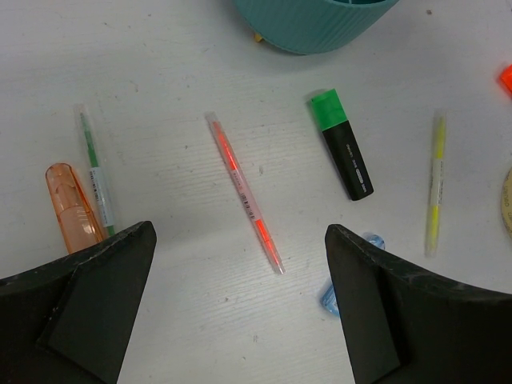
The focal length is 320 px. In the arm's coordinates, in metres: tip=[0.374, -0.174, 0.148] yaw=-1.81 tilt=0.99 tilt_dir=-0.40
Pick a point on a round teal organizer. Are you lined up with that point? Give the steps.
Round teal organizer: at (305, 27)
Going straight down, the gripper lands at: (209, 226)
Offset right in the picture: about 0.061 m
Offset up in the picture: about 0.149 m
Picture right, in the arm's axes = (cos(yaw), sin(yaw)) = (cos(-1.81), sin(-1.81)) = (-0.237, -0.972)
Picture up, in the arm's axes = (-sin(yaw), cos(yaw)) = (0.972, -0.237)
Move = offset right * picture right + offset up * picture up = 0.061 * (-0.237, -0.972) + 0.149 * (0.972, -0.237) = (0.130, -0.095) m
Target = tip + move = (0.374, -0.174) + (0.130, -0.095) = (0.504, -0.269) m
Length of the move = sqrt(0.130^2 + (-0.095)^2) = 0.161 m
Lined up (within 0.02 m)? 0.161 >= 0.02, so no
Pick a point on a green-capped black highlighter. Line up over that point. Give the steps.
Green-capped black highlighter: at (330, 114)
Going straight down, the gripper lands at: (209, 226)
Offset right in the picture: about 0.106 m
Offset up in the picture: about 0.102 m
Picture right, in the arm's axes = (cos(yaw), sin(yaw)) = (cos(-1.81), sin(-1.81)) = (-0.237, -0.972)
Picture up, in the arm's axes = (-sin(yaw), cos(yaw)) = (0.972, -0.237)
Move = offset right * picture right + offset up * picture up = 0.106 * (-0.237, -0.972) + 0.102 * (0.972, -0.237) = (0.074, -0.127) m
Target = tip + move = (0.374, -0.174) + (0.074, -0.127) = (0.448, -0.301) m
Length of the move = sqrt(0.074^2 + (-0.127)^2) = 0.147 m
Lined up before the move (within 0.02 m)? 0.147 >= 0.02, so no
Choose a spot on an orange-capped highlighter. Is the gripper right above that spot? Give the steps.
Orange-capped highlighter: at (81, 230)
Going straight down, the gripper lands at: (209, 226)
Offset right in the picture: about -0.101 m
Offset up in the picture: about -0.003 m
Picture right, in the arm's axes = (cos(yaw), sin(yaw)) = (cos(-1.81), sin(-1.81)) = (-0.237, -0.972)
Picture up, in the arm's axes = (-sin(yaw), cos(yaw)) = (0.972, -0.237)
Move = offset right * picture right + offset up * picture up = -0.101 * (-0.237, -0.972) + (-0.003) * (0.972, -0.237) = (0.021, 0.099) m
Target = tip + move = (0.374, -0.174) + (0.021, 0.099) = (0.395, -0.075) m
Length of the move = sqrt(0.021^2 + 0.099^2) = 0.101 m
Lined up (within 0.02 m)? 0.101 >= 0.02, so no
